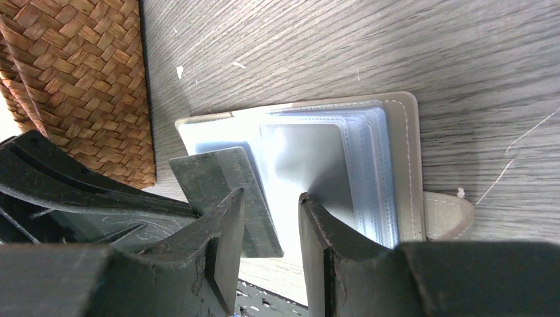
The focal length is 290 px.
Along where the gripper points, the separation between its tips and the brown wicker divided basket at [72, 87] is 8.0 centimeters.
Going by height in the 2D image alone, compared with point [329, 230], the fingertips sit higher.
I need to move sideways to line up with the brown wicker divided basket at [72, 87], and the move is 13.5 centimeters to the left.
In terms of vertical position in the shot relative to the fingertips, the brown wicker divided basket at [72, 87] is further up.
